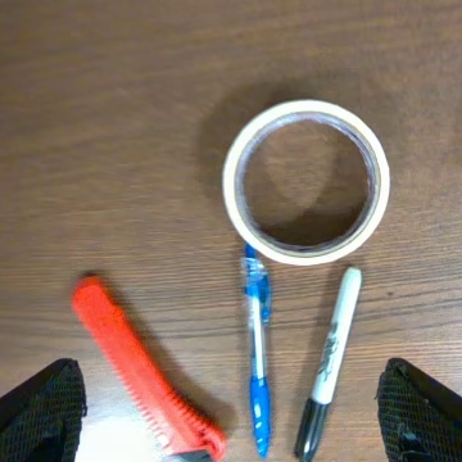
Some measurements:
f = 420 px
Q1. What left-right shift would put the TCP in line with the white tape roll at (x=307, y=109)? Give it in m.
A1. About 0.041m right, I think.

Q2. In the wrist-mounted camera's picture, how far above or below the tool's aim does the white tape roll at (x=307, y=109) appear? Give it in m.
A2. Move 0.031m up.

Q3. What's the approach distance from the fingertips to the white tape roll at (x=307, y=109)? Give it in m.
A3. About 0.171m.

